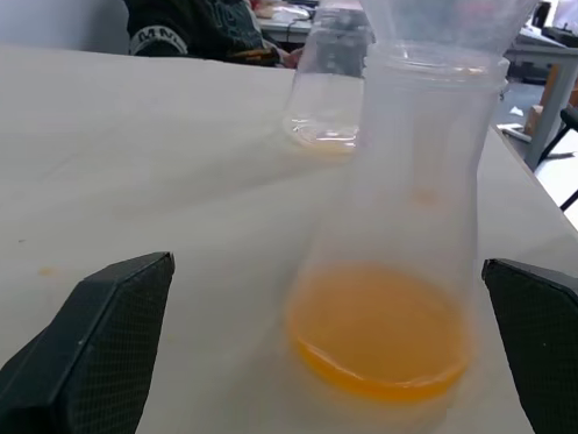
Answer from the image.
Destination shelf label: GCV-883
Quick one: depth of the person at (199, 13)? Answer: 39.2 inches
Which is nearest the camera out of the point at (537, 362) and the point at (285, 339)? Answer: the point at (537, 362)
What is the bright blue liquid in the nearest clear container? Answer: The liquid in the nearest container is orange, not blue, and the photo doesn't show what it is.
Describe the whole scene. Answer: Two see-through flask-shaped containers stand on a pale tabletop, the nearer one between two dark gripper fingers. A person in dark clothing is at the far side of the table, with part of a room visible behind on the right.
How far would I have to move to get from the point at (552, 207) to the person at (199, 13) in a straight line? Answer: 34.3 inches
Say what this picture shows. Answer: A gripper's view of a clear, flask-shaped container with liquid in it on a light table, with a similar container and a person farther back.
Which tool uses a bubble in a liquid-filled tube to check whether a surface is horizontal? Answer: A spirit level
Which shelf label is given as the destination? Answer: GCV-883
Distance of the point at (552, 207) from camera < 5.8 inches? Reply YES or NO. Answer: NO
